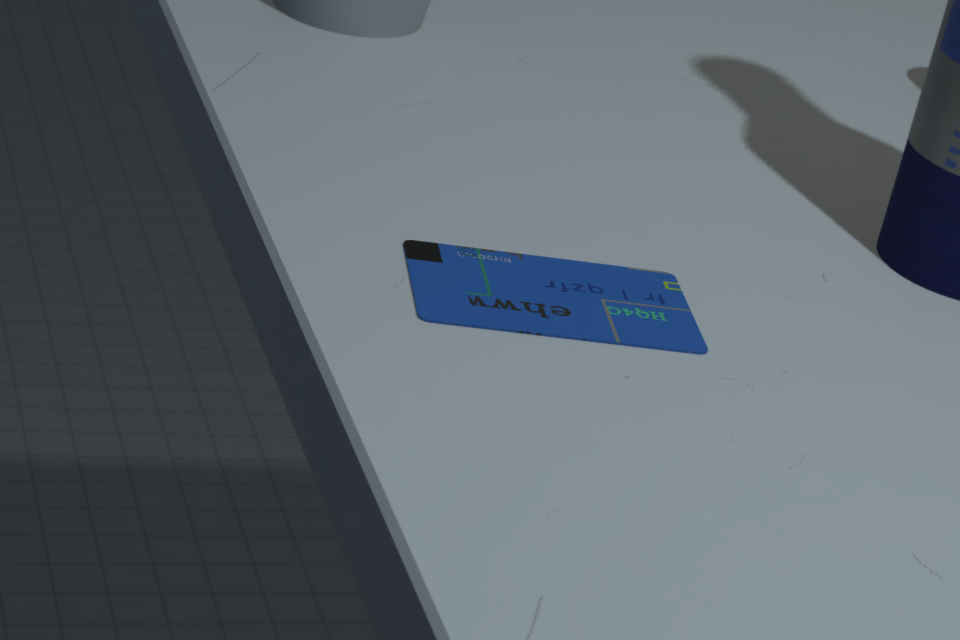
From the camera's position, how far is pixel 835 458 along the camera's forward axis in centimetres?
58.6

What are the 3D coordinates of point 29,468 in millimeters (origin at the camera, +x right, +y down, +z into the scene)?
(-465, 153, 2243)

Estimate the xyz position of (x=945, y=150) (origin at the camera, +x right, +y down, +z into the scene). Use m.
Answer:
(0.148, -0.054, 0.691)

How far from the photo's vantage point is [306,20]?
82.5 cm

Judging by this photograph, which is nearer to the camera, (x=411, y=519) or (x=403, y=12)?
(x=411, y=519)

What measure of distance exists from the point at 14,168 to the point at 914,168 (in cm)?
234.2

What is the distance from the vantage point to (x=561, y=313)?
0.634 metres

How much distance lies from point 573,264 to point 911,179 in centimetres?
12.1

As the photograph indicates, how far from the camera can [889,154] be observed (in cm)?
81.9

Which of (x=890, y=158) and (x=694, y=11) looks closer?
(x=890, y=158)

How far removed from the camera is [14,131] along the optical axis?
3.026 m

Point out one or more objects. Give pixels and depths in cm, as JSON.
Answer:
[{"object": "card", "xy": [550, 297], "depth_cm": 64.3}]

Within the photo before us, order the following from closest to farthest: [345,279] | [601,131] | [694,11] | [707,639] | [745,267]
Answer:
[707,639] → [345,279] → [745,267] → [601,131] → [694,11]

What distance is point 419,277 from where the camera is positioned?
25.10 inches

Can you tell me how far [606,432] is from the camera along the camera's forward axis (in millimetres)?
575

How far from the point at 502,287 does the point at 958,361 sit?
141 mm

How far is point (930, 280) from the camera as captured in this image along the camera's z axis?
0.705 meters

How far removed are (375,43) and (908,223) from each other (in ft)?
0.736
